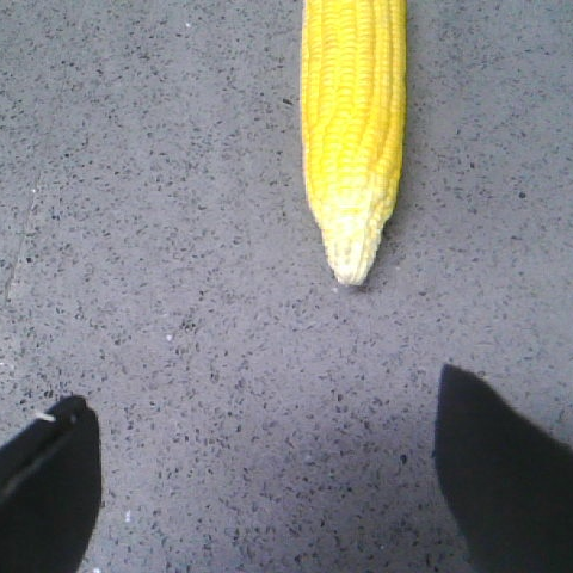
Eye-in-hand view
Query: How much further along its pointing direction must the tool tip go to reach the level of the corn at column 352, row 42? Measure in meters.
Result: 0.193m.
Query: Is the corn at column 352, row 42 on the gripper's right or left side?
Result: Right.
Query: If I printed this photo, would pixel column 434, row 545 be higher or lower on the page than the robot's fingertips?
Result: Lower.
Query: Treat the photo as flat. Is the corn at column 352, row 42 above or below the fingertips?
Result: Above.
